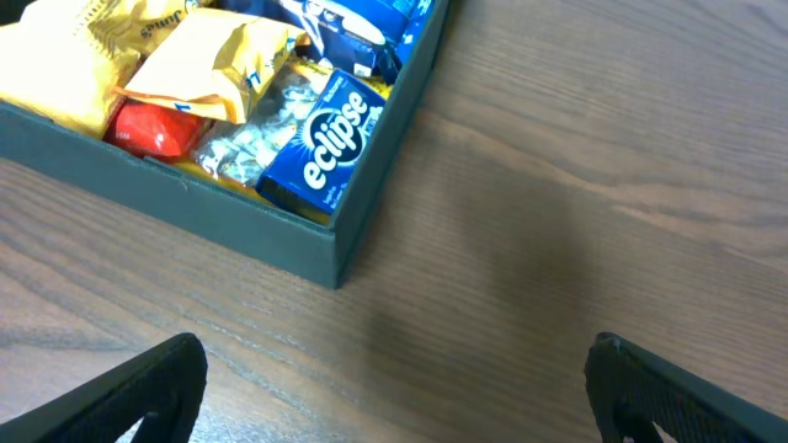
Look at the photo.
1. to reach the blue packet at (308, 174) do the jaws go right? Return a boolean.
false
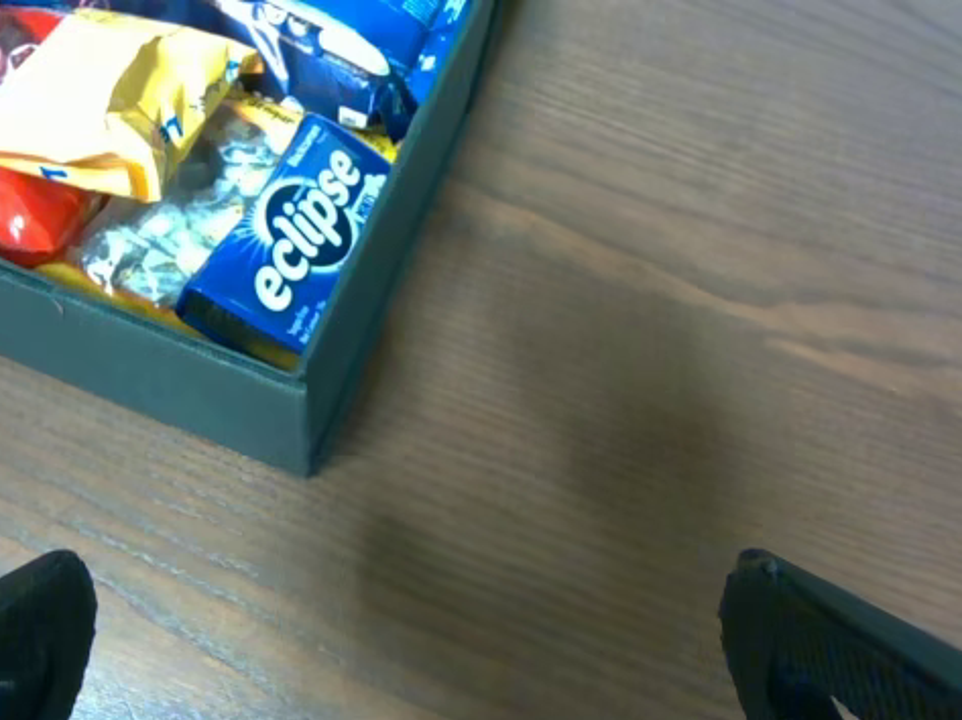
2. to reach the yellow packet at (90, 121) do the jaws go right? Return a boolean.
false
